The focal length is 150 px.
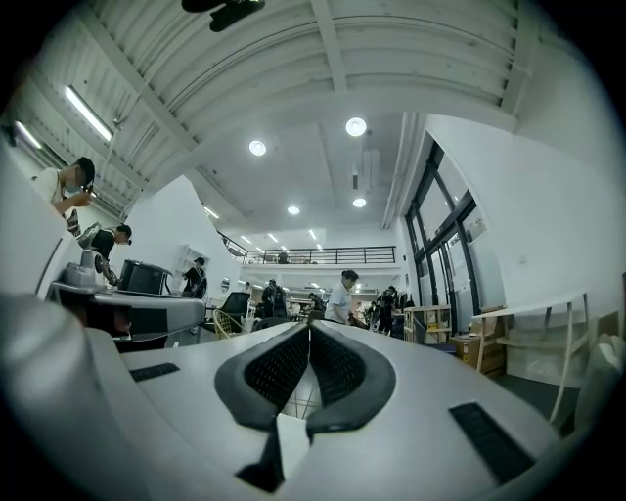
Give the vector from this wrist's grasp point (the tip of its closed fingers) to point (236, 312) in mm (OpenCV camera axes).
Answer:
(-1139, 904, 1841)

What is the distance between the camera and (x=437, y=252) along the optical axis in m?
3.185

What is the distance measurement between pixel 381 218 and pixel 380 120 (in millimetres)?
3971

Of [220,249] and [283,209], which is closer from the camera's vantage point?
[220,249]

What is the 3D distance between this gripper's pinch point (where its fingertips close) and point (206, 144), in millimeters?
2017

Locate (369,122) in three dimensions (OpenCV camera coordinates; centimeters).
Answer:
(143.0, -321.7, 297.8)

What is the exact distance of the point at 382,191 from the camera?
16.121 feet

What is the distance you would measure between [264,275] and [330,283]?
9.441 feet

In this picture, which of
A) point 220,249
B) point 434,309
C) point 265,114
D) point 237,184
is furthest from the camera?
point 237,184

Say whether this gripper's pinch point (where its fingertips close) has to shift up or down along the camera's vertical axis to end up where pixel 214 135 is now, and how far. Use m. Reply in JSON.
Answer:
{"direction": "up", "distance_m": 1.275}

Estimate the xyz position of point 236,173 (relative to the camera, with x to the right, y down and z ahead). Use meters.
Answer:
(-2.931, -2.835, 4.894)

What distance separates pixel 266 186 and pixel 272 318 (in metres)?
5.112

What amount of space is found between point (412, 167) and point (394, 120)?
4.363 ft

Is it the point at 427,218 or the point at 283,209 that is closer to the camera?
the point at 427,218

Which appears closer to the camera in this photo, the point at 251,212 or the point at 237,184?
the point at 237,184

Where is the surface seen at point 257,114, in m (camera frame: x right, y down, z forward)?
(-0.507, -1.217, 1.027)

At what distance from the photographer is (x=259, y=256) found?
6421mm

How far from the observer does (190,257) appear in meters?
3.162

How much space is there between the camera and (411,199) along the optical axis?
4265 millimetres

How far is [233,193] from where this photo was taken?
579.6 centimetres

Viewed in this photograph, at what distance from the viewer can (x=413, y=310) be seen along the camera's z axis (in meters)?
1.635

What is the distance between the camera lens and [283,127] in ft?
3.681

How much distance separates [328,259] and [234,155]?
5.230 m

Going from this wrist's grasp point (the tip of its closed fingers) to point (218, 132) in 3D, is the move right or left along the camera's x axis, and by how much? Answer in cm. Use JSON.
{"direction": "left", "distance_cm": 100.6}

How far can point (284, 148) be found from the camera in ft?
13.162

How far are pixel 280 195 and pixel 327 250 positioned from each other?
2.991m

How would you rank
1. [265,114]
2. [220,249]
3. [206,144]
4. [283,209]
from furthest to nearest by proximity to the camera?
[283,209] → [220,249] → [206,144] → [265,114]
